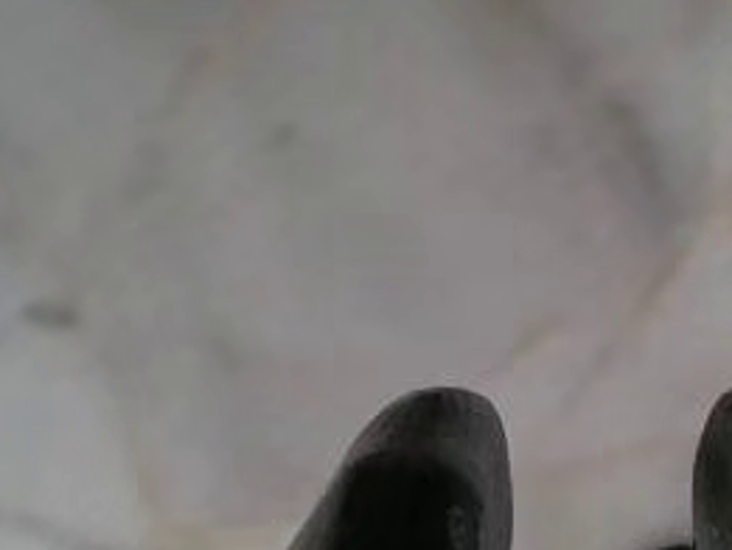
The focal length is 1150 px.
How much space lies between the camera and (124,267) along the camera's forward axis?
2.335 feet

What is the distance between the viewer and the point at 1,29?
2.744 ft

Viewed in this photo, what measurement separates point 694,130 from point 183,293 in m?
0.32

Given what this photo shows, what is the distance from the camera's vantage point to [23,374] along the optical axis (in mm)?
704

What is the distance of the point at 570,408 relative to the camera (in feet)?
2.08

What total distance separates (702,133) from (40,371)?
414 mm

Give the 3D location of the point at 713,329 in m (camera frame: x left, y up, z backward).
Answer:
(-0.198, -0.031, -0.631)

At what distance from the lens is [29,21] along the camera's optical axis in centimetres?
83.4

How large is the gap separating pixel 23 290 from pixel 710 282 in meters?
0.41

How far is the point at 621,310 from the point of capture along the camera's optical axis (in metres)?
0.64

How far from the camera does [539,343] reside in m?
0.65

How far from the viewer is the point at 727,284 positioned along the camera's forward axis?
63.5 cm

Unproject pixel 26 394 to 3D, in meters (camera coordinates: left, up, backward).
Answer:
(0.196, -0.071, -0.699)

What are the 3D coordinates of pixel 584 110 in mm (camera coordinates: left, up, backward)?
(-132, 98, -680)

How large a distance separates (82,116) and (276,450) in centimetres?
26.8

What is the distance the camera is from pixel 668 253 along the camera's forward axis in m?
0.65
